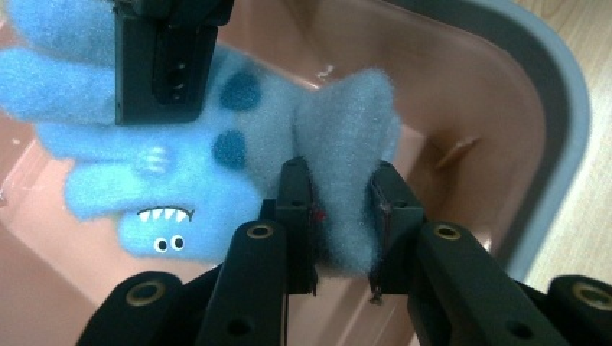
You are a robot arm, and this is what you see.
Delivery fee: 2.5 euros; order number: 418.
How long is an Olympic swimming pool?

An Olympic swimming pool is 50 metres long.

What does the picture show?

A black gripper is pinching a fuzzy blue toy inside a pinkish bin with a grey rim.

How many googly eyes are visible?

Two eyes

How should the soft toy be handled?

Grip it gently and lift it slowly so the fabric isn't pulled or torn.

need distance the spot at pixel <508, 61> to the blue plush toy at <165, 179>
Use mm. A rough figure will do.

about 114 millimetres

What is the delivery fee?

2.5 euros

